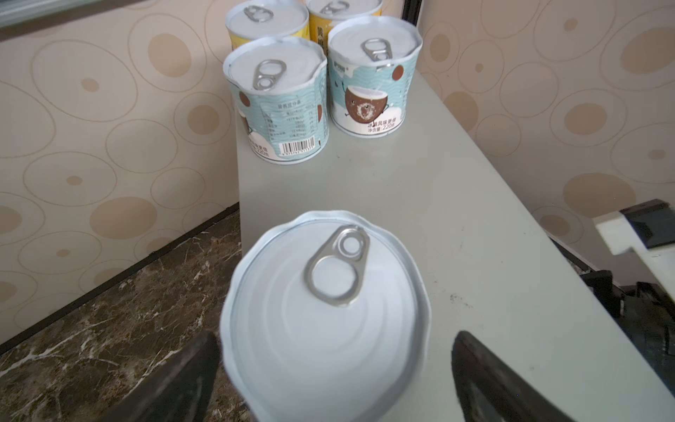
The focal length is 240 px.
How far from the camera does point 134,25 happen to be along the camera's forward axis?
1.064 ft

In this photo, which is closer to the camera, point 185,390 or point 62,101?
point 185,390

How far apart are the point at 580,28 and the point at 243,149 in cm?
58.0

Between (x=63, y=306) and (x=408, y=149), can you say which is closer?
(x=408, y=149)

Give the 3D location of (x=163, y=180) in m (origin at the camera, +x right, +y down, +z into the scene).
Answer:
(-0.352, -0.059, 0.487)

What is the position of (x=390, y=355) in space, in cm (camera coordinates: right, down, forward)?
(1.9, 4.5, 7.8)

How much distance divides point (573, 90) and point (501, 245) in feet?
1.623

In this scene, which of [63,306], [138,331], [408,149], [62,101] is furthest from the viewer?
[63,306]

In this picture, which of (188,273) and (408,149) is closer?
(408,149)

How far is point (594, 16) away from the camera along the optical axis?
37.9 cm

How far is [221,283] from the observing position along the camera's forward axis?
507mm

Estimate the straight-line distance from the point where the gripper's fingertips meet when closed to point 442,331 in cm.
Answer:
7.6

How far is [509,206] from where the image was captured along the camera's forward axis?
0.579 ft

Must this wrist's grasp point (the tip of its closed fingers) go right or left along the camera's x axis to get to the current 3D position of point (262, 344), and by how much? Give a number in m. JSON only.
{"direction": "left", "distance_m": 0.024}

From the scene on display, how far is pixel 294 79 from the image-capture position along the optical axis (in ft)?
0.540

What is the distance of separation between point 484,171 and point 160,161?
53.7cm

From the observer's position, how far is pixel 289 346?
8.0cm

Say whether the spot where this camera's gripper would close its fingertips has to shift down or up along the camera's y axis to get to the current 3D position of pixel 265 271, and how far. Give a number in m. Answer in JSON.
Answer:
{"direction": "up", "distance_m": 0.029}

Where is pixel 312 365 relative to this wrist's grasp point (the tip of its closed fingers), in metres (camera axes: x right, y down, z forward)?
(-0.006, -0.004, -0.017)

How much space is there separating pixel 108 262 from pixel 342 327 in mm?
659

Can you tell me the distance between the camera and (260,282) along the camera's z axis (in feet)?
0.298

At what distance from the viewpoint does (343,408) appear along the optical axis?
7.1cm

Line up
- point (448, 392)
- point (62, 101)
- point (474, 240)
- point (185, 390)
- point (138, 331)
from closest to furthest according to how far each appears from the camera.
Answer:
1. point (185, 390)
2. point (448, 392)
3. point (474, 240)
4. point (62, 101)
5. point (138, 331)

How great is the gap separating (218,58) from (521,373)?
53.0 centimetres

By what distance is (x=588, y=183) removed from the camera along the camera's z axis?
494 millimetres

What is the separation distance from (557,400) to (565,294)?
5.7cm

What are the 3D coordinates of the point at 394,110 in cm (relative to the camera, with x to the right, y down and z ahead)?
(5.2, -8.1, 20.4)
